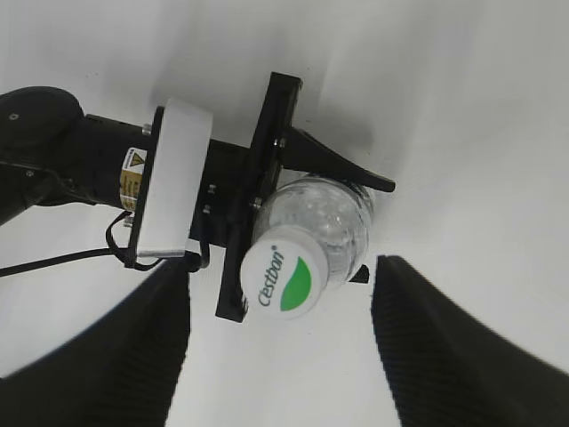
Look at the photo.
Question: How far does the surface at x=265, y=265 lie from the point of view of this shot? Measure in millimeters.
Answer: 146 mm.

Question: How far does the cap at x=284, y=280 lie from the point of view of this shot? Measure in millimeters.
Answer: 145 mm.

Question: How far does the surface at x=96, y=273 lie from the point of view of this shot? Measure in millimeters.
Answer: 388 mm.

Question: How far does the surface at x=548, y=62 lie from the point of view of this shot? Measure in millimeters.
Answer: 267 mm.

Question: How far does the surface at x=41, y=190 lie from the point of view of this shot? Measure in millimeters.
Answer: 254 mm.

